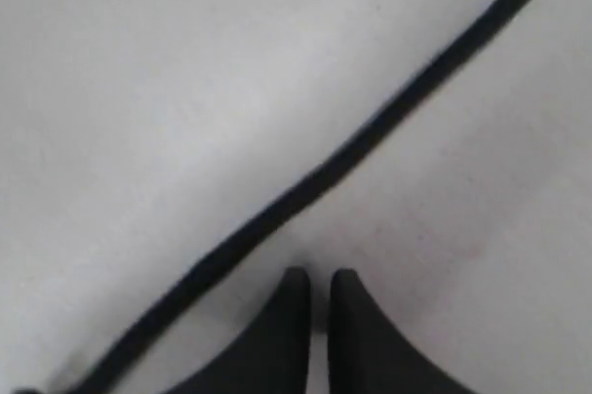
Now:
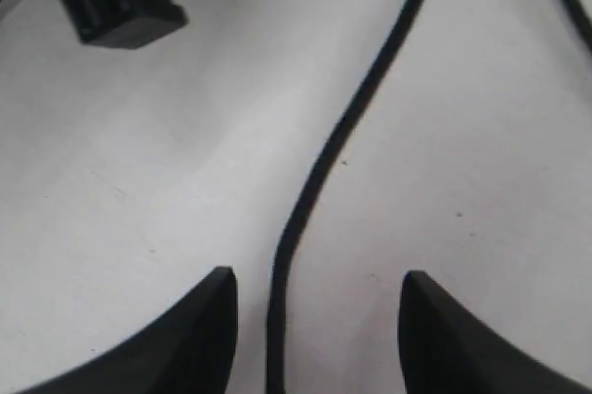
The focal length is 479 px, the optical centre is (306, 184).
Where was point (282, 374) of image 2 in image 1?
out of view
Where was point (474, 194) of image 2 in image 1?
out of view
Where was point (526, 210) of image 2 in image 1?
out of view
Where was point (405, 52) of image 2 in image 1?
out of view
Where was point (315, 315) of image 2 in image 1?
out of view
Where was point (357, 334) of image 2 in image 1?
out of view
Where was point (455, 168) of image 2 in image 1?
out of view
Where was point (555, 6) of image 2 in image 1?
out of view
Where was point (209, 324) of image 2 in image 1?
on the gripper
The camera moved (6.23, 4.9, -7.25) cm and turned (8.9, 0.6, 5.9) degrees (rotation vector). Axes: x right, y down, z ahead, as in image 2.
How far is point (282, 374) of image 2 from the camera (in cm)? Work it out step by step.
Match in image 1: out of view, so can't triangulate
Estimated depth: about 18.2 cm
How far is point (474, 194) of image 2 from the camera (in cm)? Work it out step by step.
Match in image 1: out of view, so can't triangulate
Estimated depth: about 19.9 cm
